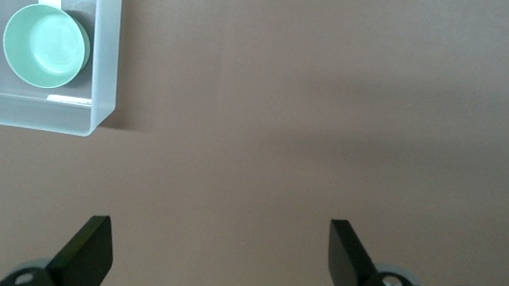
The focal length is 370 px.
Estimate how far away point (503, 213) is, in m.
0.59
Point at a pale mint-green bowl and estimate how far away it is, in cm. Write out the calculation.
Position in the image: (47, 48)
Opposite edges: (19, 77), (69, 15)
Span in pixels = sqrt((69 - 19)**2 + (77 - 15)**2) = 80 px
Real span ~ 11.6 cm
Distance from the camera = focal length * real span / span in pixels = 370 * 11.6 / 80 = 53.6 cm
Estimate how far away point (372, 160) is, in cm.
58.6
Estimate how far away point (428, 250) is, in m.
0.61
